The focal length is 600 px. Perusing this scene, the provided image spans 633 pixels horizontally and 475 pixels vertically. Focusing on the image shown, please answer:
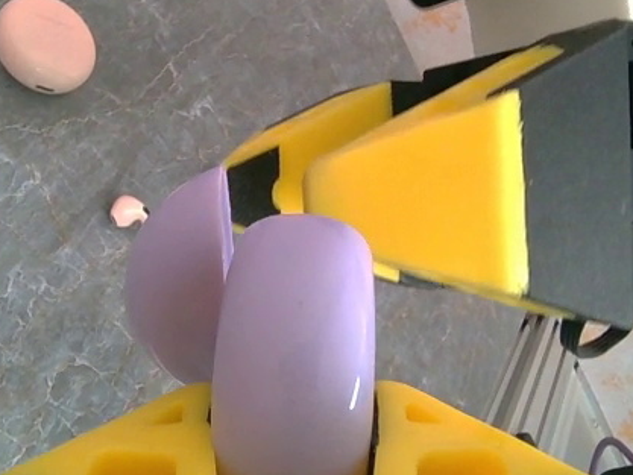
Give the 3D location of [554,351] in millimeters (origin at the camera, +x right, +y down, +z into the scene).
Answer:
(275, 131, 713)

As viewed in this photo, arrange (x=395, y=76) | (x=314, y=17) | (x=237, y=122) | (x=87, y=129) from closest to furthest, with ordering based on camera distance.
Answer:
(x=87, y=129) < (x=237, y=122) < (x=314, y=17) < (x=395, y=76)

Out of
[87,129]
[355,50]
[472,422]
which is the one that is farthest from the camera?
[355,50]

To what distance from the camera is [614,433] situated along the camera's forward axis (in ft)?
2.53

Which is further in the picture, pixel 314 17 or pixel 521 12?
pixel 314 17

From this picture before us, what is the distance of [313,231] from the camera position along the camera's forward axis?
7.7 cm

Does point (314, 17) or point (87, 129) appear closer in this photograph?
point (87, 129)

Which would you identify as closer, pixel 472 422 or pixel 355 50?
pixel 472 422

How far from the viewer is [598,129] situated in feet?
0.37

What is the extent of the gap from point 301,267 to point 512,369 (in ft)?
1.97

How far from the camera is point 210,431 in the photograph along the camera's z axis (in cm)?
7.6

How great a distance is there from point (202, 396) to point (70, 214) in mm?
222

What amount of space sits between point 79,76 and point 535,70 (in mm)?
240

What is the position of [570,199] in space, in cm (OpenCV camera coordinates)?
(4.5, -0.7, 10.9)

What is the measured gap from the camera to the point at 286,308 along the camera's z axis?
6.9 cm

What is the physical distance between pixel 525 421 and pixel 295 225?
1.943 feet

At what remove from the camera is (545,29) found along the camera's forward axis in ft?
0.56

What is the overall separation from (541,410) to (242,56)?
47.0 centimetres

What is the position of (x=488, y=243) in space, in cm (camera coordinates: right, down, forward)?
(2.8, 0.1, 10.1)

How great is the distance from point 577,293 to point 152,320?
0.08 m

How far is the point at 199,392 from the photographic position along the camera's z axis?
86 millimetres

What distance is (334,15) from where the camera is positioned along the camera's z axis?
1.780 feet

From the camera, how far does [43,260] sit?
0.866 feet
